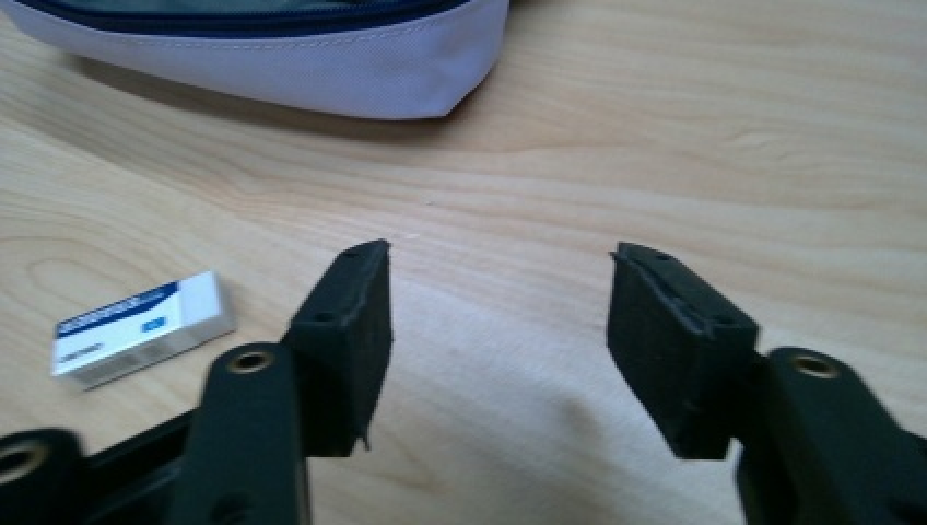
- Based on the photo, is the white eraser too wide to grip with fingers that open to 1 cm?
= Yes
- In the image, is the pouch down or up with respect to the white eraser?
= up
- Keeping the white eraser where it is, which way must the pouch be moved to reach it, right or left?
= left
